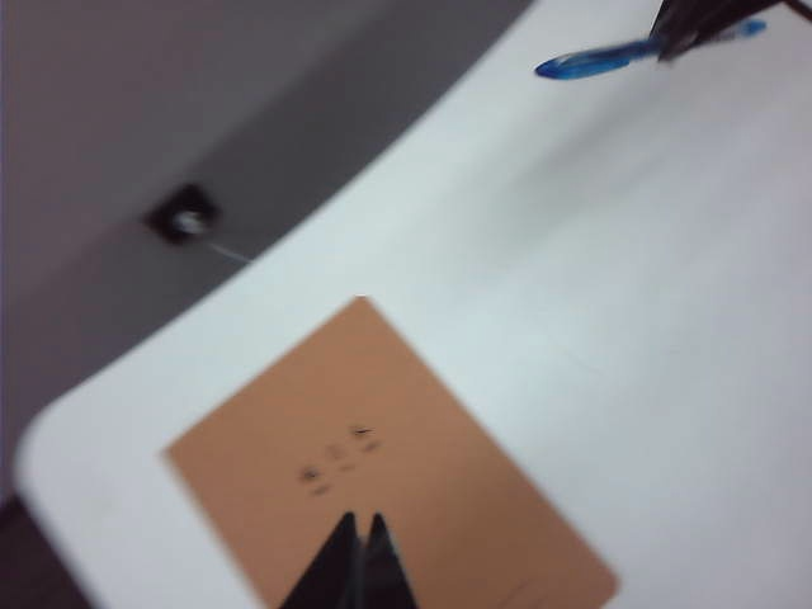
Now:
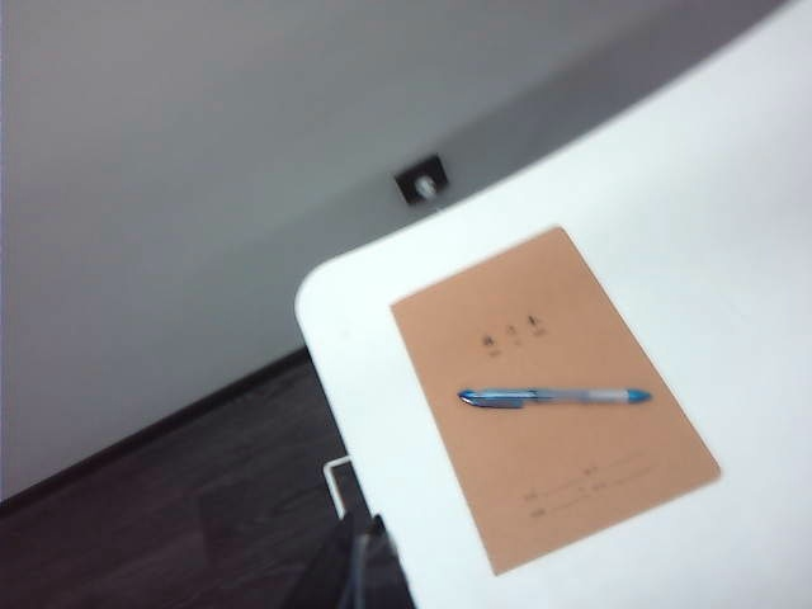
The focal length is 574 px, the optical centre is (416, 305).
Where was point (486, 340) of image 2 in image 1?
[305, 473]
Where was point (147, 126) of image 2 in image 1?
out of view
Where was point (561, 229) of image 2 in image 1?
[366, 301]
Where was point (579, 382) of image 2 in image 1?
[431, 503]
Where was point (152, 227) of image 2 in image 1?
out of view
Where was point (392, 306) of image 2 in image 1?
[168, 450]
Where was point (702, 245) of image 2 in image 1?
[527, 295]
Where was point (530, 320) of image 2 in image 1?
[355, 432]
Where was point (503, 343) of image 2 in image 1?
[326, 472]
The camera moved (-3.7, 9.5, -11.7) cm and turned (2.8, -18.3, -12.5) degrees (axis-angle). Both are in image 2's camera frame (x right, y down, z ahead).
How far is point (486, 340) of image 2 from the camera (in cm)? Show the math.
Match in image 1: (305, 473)
Lens distortion: small
With the camera's turn undone = (305, 473) rotated by (-2.8, 18.3, 12.5) degrees = (452, 492)
Shift in y = 492 - 340 = 152 px
Pixels from centre = 492 - 305 = 187 px
Depth = (focal length × move down - pixels from centre × move ahead) / shift = (574 × 9.5 - 187 × (-11.7)) / 152 = (5453 - (-2187.9)) / 152 = 7640.9 / 152 = 50.3 cm
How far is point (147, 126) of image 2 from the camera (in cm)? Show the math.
Match in image 1: out of view, so can't triangulate
Depth ≈ 74.6 cm
